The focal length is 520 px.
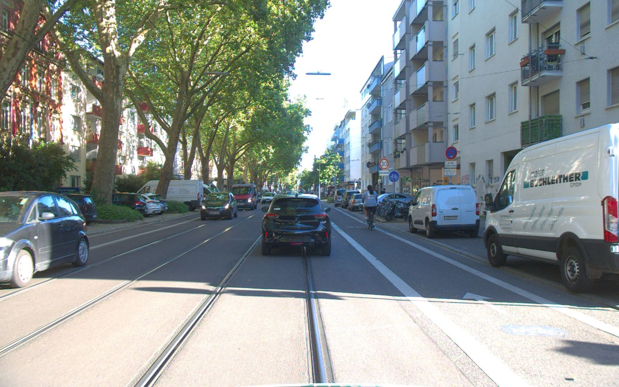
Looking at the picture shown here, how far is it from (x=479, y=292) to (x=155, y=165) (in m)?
63.7

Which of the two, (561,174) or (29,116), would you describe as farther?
(29,116)

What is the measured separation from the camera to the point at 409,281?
9067 millimetres

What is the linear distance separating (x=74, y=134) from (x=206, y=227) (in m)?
34.0

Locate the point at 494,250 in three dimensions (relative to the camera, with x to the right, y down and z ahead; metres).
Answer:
(4.08, 1.31, 11.81)

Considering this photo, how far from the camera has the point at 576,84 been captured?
20343 mm

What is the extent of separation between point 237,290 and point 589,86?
17.3m

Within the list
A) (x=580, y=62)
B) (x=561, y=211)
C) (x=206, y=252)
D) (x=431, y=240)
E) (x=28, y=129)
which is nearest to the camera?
(x=561, y=211)

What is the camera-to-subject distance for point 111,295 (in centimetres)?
787

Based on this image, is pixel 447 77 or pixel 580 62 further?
pixel 447 77

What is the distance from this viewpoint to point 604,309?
6997mm

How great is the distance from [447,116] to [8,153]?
29.4 metres

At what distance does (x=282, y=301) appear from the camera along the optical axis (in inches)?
288

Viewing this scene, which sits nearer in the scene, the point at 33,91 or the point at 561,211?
the point at 561,211

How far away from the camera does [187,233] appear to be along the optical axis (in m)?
18.8

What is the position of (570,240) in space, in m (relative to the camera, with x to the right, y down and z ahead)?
(4.33, 0.80, 8.82)

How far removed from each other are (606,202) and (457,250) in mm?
7244

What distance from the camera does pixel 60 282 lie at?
8742 mm

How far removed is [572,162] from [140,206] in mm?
26248

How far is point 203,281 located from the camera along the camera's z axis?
8.87 metres

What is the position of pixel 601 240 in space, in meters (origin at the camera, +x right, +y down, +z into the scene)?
(4.22, 0.70, 7.64)

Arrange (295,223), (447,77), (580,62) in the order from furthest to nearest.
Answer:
1. (447,77)
2. (580,62)
3. (295,223)

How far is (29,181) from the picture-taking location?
3402 centimetres
